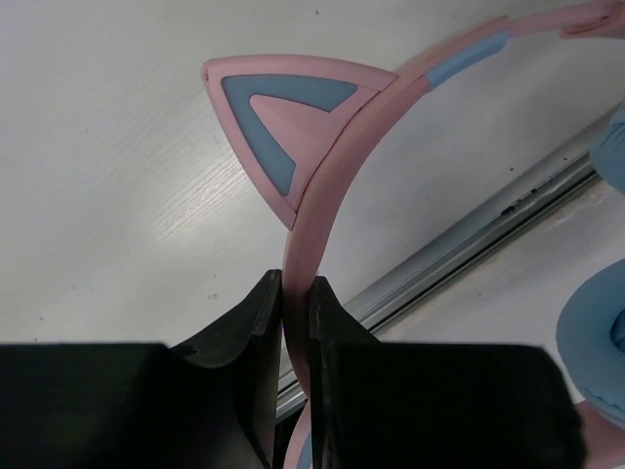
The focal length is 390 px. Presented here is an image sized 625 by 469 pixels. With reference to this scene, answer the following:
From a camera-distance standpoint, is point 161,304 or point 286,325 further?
point 161,304

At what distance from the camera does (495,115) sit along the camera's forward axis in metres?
0.31

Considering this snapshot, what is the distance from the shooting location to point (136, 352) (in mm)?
34

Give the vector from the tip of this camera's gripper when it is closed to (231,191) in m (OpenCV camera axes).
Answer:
(-0.064, -0.057, 0.183)

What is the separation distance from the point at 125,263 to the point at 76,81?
0.521 feet

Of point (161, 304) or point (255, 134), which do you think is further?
point (161, 304)

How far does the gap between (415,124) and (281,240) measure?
0.15m

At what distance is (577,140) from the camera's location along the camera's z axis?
0.31m

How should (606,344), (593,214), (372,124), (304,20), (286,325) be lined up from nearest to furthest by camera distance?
(372,124)
(286,325)
(606,344)
(304,20)
(593,214)

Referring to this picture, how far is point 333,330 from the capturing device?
3.47 inches

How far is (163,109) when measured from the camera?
12.43 inches

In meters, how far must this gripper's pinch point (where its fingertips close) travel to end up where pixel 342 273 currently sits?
0.20

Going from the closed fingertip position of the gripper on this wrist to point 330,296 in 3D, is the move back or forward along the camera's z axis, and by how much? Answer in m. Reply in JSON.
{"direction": "back", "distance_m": 0.033}

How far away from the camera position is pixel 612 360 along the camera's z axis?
0.16m

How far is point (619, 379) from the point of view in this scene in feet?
0.49

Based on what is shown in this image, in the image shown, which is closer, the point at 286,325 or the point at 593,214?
the point at 286,325

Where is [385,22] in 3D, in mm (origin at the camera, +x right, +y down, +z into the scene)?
(56, -166, 293)

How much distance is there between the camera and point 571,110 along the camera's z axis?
30.6 cm

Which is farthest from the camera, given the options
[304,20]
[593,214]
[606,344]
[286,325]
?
[593,214]

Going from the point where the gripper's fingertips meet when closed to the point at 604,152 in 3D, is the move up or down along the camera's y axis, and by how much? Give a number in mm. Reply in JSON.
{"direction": "up", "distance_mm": 50}

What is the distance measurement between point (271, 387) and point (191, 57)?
0.28 meters

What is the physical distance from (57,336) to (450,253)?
1.268ft

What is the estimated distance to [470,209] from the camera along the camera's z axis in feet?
1.08

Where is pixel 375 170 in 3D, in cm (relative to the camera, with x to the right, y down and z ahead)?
(5.3, -5.7, 32.4)

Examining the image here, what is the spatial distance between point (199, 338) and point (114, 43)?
0.31m

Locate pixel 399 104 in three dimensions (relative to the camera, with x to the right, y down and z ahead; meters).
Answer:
(0.025, -0.039, 0.111)

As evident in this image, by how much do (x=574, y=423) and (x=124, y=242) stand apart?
37.2 centimetres
